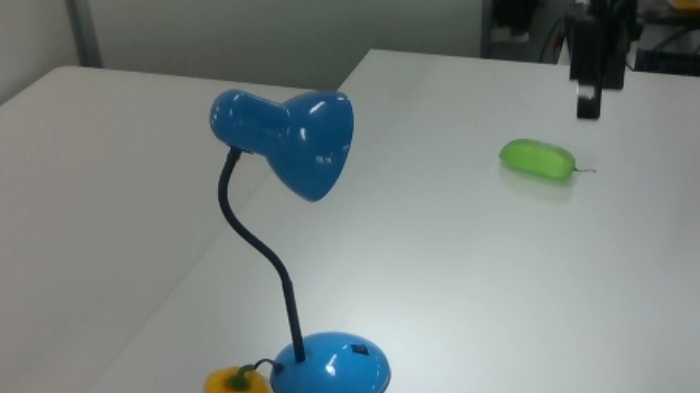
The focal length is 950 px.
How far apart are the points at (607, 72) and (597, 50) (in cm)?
12.9
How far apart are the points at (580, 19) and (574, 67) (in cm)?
4.3
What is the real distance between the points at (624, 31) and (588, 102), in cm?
9.2
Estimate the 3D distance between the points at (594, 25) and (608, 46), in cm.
4.3
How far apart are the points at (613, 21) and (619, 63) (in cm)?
8.6
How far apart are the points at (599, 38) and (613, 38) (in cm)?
4.0
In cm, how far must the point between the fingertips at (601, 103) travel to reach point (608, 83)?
4.4
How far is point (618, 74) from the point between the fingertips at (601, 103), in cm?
4.7
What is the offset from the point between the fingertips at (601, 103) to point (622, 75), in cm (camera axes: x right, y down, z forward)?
2.8, -3.3, 2.0
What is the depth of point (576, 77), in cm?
88.8
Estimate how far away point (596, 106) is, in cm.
91.8
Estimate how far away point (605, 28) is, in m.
0.889
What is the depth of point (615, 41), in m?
0.899
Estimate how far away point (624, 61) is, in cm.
97.8
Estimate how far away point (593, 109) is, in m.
0.914
